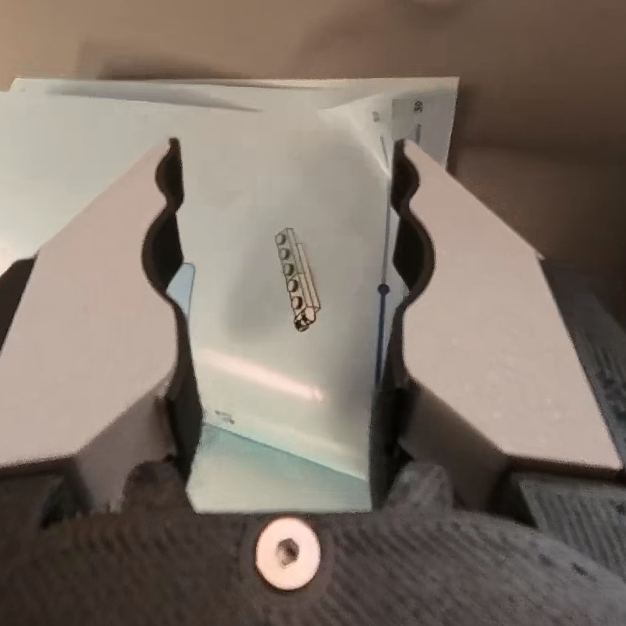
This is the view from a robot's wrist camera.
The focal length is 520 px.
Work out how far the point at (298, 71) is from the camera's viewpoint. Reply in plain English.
I'd estimate 17.1 cm.
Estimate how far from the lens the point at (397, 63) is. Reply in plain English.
Roughly 15.7 cm from the viewpoint.
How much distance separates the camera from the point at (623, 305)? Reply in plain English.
About 13.9 cm from the camera.
